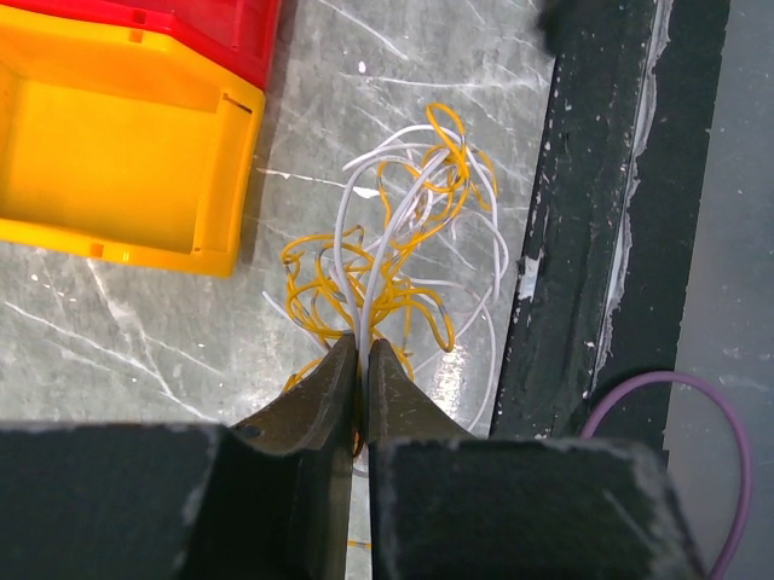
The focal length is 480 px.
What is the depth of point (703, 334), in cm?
33.1
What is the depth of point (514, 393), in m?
0.327
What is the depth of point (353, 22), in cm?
32.9
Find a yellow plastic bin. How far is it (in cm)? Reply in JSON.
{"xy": [127, 132], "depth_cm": 31.7}
